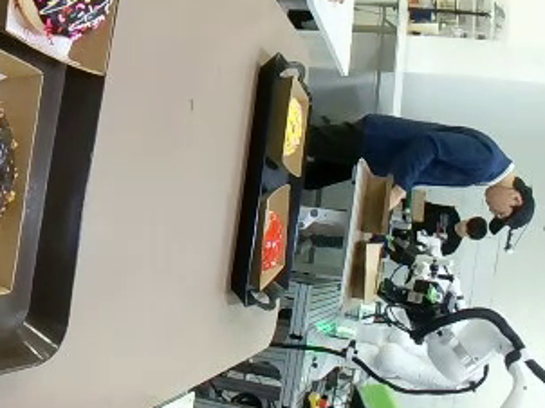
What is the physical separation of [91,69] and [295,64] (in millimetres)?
725

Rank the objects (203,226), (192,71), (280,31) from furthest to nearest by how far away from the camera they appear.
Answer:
(280,31)
(203,226)
(192,71)

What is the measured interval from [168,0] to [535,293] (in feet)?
14.545

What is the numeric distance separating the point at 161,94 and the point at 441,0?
4352 millimetres

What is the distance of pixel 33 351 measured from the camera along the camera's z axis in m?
0.453

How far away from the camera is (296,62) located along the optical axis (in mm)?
1174

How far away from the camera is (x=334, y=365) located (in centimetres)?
289.6

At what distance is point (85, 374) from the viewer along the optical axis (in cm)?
58.0

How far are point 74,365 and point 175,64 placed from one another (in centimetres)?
34.3

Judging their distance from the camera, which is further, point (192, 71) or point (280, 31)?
point (280, 31)

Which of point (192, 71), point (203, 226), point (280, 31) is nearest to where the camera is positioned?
point (192, 71)

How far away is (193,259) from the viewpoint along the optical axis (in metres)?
0.824

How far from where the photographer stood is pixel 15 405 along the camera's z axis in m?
0.471

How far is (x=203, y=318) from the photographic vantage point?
88.1 cm

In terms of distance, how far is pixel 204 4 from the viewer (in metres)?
0.762

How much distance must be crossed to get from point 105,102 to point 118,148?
0.053 meters

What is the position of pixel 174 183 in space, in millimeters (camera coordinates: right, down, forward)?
(-111, -24, 735)

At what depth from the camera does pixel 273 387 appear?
2.826 meters

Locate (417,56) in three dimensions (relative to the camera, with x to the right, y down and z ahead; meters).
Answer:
(1.029, -1.015, 4.429)

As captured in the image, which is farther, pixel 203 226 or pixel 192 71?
pixel 203 226

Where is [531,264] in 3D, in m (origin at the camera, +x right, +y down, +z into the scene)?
(1.904, 0.439, 4.538)

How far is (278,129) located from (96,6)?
23.41 inches
